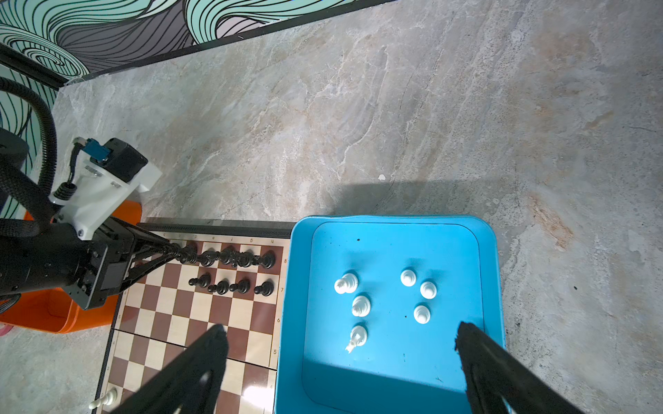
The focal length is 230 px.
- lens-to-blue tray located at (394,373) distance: 0.234 metres
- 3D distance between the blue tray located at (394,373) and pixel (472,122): 0.267 metres
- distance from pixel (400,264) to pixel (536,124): 0.201 metres
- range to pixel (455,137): 0.270 metres
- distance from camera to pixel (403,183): 0.276 metres
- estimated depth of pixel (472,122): 0.268 metres
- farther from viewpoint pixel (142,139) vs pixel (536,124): Pixel (142,139)
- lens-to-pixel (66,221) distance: 0.215 metres
